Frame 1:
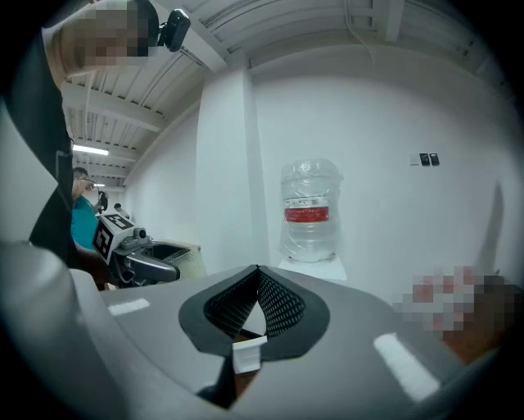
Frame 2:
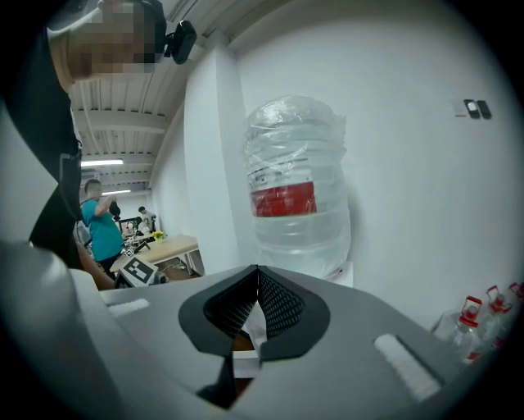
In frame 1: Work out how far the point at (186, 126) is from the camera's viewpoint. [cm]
roughly 139.6 centimetres
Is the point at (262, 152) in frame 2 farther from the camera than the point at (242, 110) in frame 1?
no
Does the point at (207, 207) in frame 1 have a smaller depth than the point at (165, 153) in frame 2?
yes
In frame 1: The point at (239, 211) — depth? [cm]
roughly 80.8 centimetres
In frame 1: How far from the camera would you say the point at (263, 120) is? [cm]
roughly 96.5 centimetres
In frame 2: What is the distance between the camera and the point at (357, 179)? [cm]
roughly 42.2 centimetres
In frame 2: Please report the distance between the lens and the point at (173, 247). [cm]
roughly 110.9 centimetres
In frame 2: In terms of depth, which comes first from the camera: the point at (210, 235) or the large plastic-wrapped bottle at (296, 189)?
the large plastic-wrapped bottle at (296, 189)
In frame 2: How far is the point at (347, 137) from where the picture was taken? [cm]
roughly 42.0 centimetres
